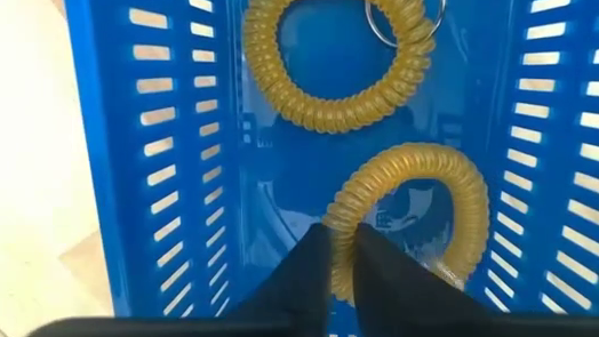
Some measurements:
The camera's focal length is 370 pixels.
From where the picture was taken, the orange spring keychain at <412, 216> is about 123 mm away.
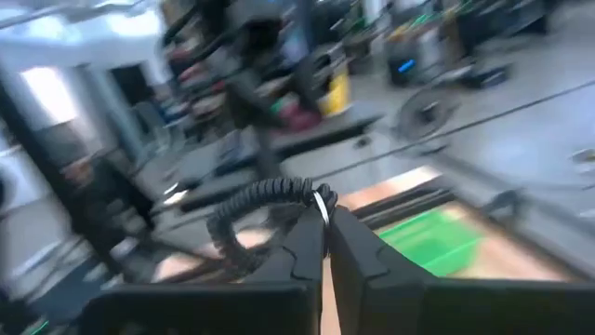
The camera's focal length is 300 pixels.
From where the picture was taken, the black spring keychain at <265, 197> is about 122 mm away.
